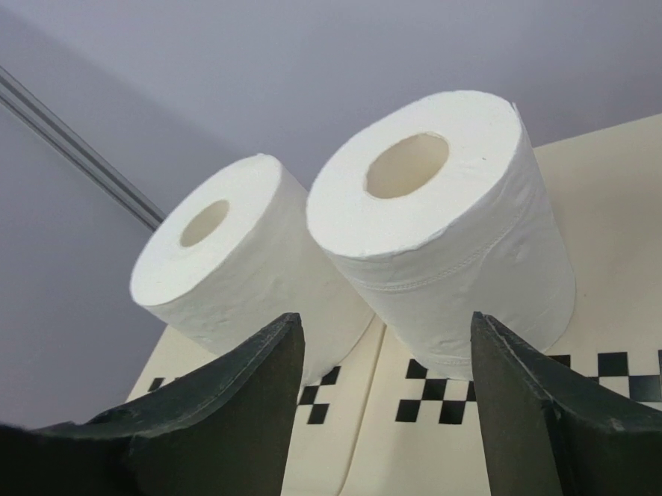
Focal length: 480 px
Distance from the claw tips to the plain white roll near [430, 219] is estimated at 45 mm.
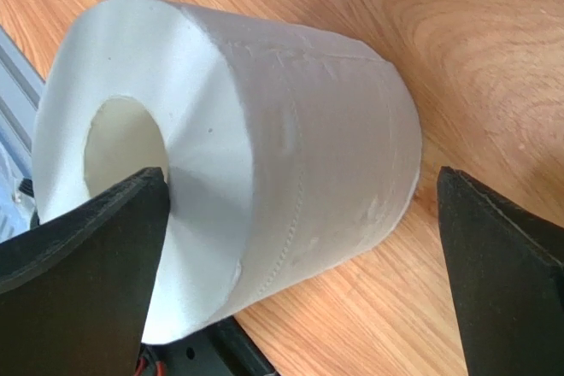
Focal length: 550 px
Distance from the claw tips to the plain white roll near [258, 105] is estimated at 26 mm.
